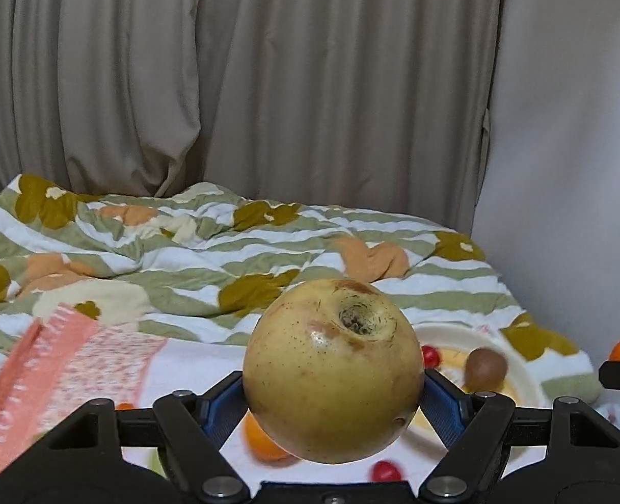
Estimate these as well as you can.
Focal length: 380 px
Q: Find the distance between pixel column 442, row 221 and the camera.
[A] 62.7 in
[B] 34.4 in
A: A
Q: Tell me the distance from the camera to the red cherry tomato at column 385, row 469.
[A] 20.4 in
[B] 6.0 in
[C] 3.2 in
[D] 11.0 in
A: D
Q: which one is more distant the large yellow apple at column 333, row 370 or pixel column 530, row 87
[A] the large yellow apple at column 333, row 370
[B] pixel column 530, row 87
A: B
